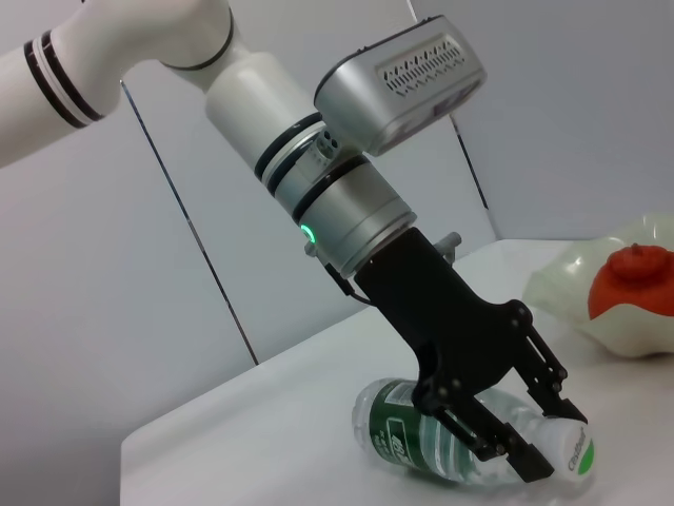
nearest to cam (the orange seen at (635, 280)|the spot at (399, 109)) - the spot at (399, 109)
spatial distance the spot at (124, 178) to the orange seen at (635, 280) - 603 mm
the spot at (124, 178) z distance from camera - 806 mm
spatial distance the spot at (602, 178) to the spot at (458, 218) - 257 mm
